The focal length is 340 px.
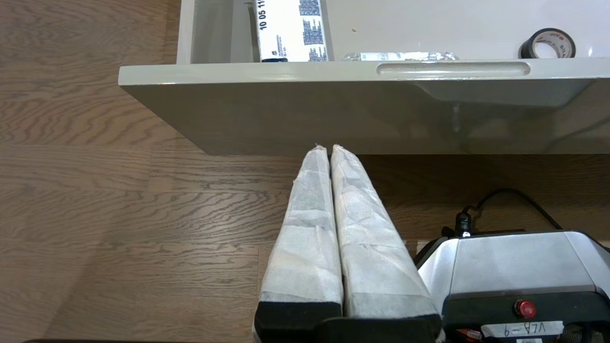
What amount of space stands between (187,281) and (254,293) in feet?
0.547

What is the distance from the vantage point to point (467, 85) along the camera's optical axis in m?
0.281

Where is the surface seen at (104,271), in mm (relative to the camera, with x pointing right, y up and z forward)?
(-502, -252, 832)

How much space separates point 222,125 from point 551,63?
30.0 centimetres

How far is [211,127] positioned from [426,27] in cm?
36.5

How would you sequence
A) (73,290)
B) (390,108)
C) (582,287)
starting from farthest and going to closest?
(73,290)
(582,287)
(390,108)

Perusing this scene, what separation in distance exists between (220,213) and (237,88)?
618 millimetres

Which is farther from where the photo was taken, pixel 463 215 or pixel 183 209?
pixel 183 209

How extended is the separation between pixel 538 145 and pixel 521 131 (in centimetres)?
6.7

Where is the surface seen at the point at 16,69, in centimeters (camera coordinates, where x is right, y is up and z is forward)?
(-84.7, 30.1, 97.5)

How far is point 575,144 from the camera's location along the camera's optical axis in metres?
0.411

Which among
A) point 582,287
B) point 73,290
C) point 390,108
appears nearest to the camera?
point 390,108

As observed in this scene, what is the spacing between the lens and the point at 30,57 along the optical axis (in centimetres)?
98.3

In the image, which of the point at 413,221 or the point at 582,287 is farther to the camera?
the point at 413,221

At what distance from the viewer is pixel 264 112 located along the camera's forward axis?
331 mm

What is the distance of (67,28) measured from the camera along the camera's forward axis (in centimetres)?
100.2

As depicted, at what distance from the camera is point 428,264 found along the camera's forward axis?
574mm

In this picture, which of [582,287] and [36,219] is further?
[36,219]

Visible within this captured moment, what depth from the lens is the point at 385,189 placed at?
0.855 m

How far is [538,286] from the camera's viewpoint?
1.837ft

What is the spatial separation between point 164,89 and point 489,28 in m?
0.480

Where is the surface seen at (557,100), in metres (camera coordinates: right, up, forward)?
(0.225, 0.064, 0.304)

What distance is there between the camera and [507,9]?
518 millimetres
